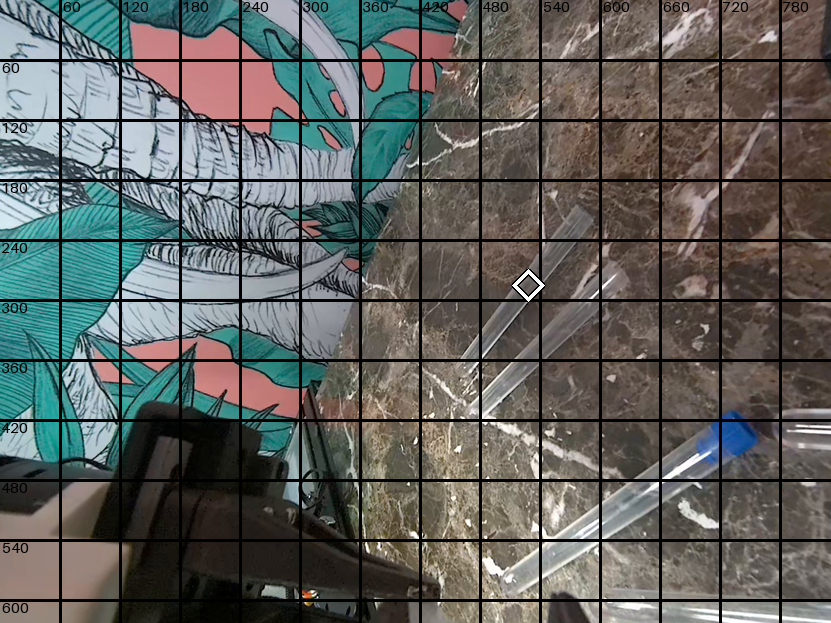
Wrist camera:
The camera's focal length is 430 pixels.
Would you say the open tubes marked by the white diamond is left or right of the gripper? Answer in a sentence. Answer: To bring the tool in line with the open tubes marked by the white diamond, nudge it right.
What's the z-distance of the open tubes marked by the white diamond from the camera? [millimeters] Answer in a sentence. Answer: The open tubes marked by the white diamond is at a depth of 316 mm.
